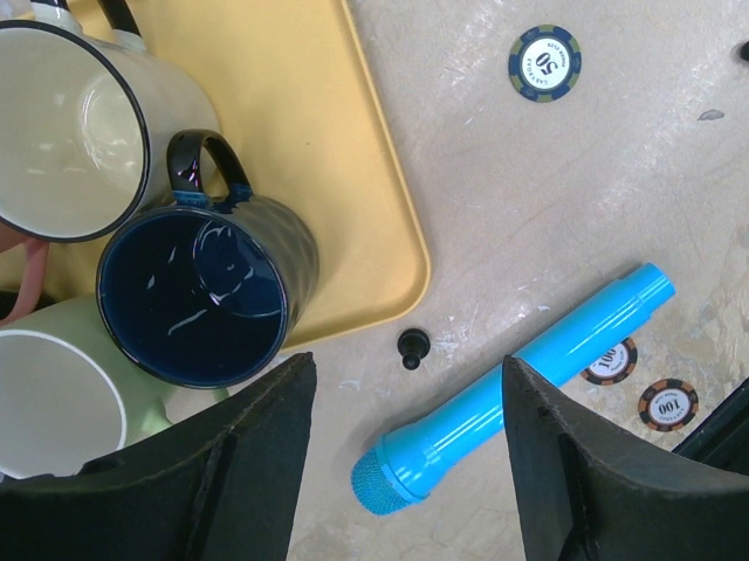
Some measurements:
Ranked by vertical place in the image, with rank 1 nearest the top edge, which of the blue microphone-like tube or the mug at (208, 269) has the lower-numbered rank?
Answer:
The mug.
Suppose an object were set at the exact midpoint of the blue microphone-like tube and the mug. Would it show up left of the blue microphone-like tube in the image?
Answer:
Yes.
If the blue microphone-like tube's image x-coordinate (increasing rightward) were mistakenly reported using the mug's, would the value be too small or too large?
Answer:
Too small.
